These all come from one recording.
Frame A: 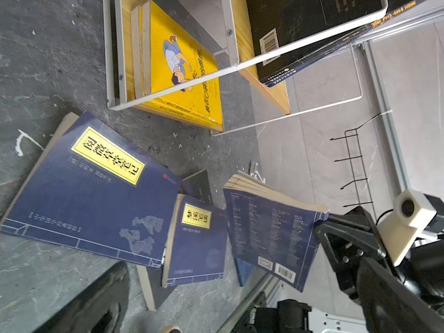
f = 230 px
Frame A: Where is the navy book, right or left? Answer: Left
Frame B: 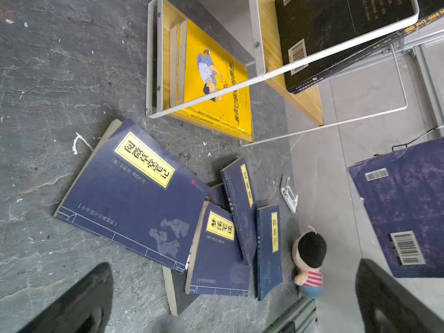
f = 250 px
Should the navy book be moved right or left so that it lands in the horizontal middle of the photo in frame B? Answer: Right
